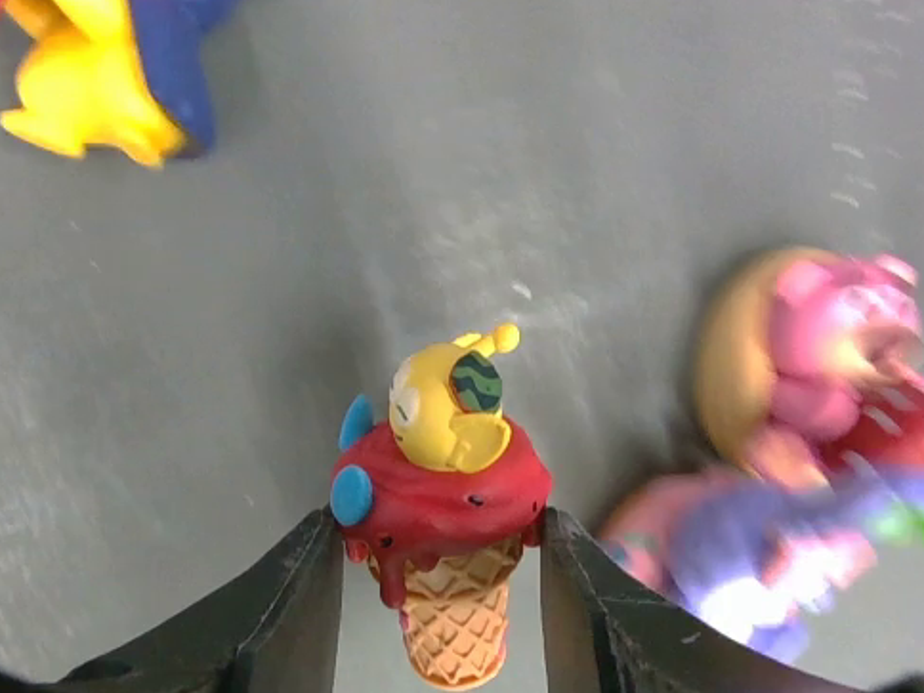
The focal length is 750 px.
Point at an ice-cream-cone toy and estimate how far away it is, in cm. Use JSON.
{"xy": [440, 485], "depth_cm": 12.6}
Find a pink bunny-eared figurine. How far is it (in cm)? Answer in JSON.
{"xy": [818, 327], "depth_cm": 17.2}
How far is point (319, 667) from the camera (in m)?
0.119
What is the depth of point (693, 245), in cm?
19.4
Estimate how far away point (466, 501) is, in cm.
12.6
